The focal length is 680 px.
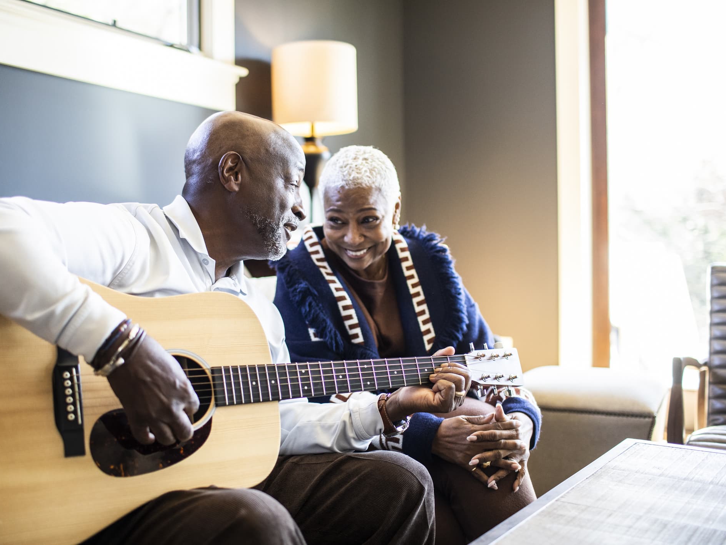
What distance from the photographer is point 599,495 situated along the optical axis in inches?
48.0

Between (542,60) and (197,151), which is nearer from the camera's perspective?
(197,151)

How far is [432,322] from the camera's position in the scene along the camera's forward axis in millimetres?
1915

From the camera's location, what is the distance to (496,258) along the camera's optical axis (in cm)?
377

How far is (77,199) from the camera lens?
2085 millimetres

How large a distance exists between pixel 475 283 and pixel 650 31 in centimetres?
161

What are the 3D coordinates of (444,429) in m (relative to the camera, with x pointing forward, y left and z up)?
(1.60, -0.19, -0.37)

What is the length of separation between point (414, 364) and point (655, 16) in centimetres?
300

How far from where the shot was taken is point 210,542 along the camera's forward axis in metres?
0.96

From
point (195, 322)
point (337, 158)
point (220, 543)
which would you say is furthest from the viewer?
point (337, 158)

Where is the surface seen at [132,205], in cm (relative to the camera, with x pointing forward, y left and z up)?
(137, 46, 14)

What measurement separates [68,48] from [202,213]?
960 millimetres

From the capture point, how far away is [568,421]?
2.28 m

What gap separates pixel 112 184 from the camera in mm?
2217

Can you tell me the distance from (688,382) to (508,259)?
3.67 feet

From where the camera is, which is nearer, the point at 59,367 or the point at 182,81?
the point at 59,367

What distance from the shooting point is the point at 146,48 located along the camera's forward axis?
228cm

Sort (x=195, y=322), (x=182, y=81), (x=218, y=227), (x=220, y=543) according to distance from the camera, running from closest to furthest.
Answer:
(x=220, y=543) < (x=195, y=322) < (x=218, y=227) < (x=182, y=81)

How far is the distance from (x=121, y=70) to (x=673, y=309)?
116 inches

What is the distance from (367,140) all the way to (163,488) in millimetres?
2805

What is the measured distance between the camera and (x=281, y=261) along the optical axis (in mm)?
1924

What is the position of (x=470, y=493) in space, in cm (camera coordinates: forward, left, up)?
(156, -25, -51)

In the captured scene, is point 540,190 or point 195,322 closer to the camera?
point 195,322
